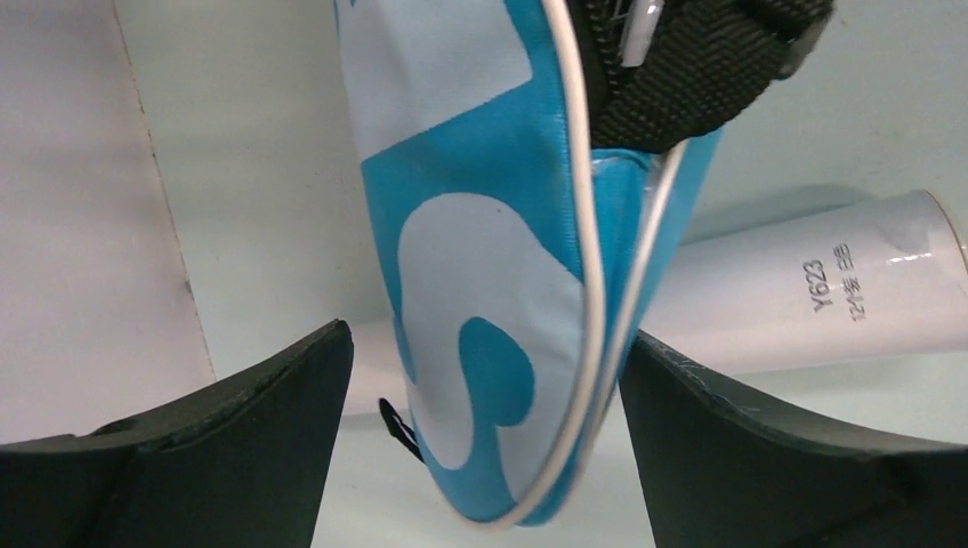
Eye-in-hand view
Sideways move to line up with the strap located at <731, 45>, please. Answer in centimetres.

4.1 centimetres to the right.

